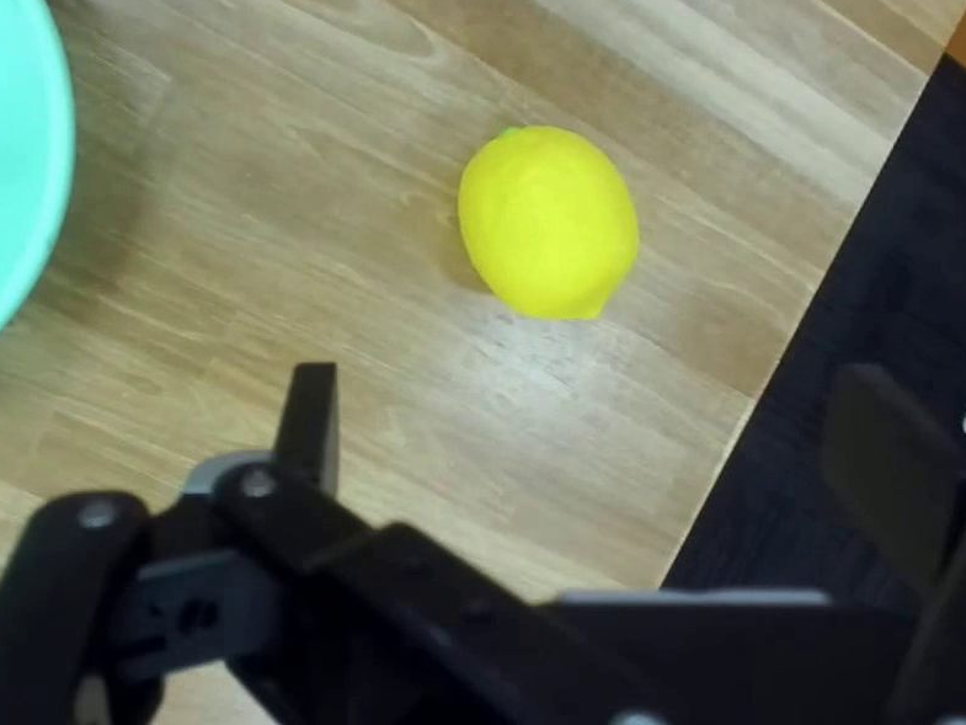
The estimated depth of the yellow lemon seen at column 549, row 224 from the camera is 25.3 cm.
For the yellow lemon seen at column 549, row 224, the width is 5.1 cm.
